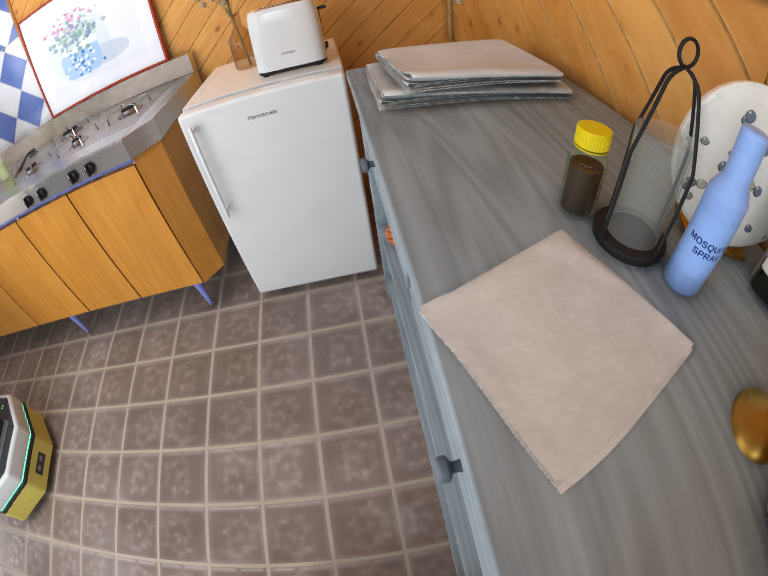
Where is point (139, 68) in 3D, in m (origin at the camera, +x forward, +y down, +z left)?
(1.155, -0.941, 1.048)

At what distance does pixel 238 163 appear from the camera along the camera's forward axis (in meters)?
1.044

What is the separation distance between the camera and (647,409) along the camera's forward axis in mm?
242

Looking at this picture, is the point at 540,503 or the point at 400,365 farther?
the point at 400,365

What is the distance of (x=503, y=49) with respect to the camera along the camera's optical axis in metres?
0.700

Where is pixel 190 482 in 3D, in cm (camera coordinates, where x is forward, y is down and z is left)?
(103.1, 66.5, 66.1)

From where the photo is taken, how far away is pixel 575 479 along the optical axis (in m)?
0.220

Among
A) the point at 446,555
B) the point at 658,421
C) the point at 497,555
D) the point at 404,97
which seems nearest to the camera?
the point at 497,555

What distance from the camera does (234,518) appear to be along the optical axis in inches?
37.49

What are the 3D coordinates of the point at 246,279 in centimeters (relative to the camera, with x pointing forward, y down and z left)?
(161.7, -3.9, 62.7)

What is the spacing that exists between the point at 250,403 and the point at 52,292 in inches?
42.94

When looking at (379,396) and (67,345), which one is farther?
(67,345)

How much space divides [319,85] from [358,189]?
15.12 inches

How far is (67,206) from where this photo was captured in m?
0.953

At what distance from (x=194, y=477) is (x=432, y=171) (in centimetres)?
121.4

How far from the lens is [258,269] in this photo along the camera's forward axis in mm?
1391

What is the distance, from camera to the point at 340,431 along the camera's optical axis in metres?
1.131

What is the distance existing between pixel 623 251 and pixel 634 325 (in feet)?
0.293

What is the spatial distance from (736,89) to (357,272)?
4.513ft

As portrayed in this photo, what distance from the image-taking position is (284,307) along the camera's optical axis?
1488mm

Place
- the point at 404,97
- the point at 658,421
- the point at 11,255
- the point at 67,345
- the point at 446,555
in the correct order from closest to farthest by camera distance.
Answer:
the point at 658,421 → the point at 404,97 → the point at 446,555 → the point at 11,255 → the point at 67,345

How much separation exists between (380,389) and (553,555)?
1046mm

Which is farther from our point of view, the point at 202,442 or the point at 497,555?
the point at 202,442
